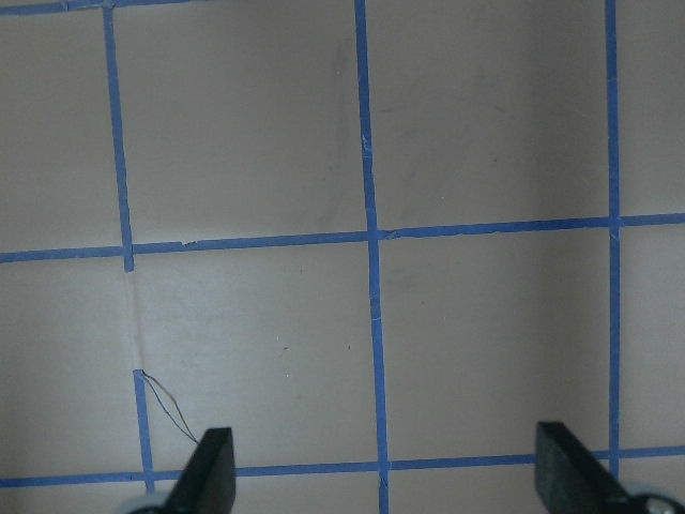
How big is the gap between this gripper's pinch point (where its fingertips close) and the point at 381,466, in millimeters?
395

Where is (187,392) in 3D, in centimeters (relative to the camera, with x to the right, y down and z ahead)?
(-16.2, 14.0, 51.6)

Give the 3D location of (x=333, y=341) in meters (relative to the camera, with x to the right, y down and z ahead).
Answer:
(-0.012, 0.086, 0.507)

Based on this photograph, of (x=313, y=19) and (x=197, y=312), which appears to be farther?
(x=197, y=312)

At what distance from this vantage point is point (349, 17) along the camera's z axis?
47.5cm

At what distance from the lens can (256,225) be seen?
1.630ft

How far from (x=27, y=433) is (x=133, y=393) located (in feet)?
0.41

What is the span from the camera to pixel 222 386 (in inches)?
20.25

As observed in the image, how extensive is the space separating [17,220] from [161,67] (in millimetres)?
212

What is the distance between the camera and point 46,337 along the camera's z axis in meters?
0.51

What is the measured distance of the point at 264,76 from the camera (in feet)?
1.58

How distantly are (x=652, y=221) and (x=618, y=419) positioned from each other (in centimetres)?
20.4

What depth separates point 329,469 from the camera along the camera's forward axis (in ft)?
1.71

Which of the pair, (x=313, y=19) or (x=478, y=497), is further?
(x=478, y=497)

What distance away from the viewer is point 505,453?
51.6cm

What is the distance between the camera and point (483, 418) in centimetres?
51.3

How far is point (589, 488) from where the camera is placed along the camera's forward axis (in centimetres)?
11.2

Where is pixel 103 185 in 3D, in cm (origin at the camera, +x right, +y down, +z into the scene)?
(-24.0, -7.1, 49.5)

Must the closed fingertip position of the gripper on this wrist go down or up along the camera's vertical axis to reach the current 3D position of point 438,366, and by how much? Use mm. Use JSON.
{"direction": "down", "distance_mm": 54}

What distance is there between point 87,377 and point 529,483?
0.47 meters

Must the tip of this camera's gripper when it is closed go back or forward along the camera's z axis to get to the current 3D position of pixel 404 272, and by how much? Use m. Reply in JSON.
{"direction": "forward", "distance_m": 0.339}

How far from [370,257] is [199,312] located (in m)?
0.18

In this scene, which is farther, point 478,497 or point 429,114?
point 478,497

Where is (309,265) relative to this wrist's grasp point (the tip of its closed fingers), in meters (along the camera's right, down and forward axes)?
(-0.047, -0.050, 0.340)

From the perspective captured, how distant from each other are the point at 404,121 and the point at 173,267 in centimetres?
27.1
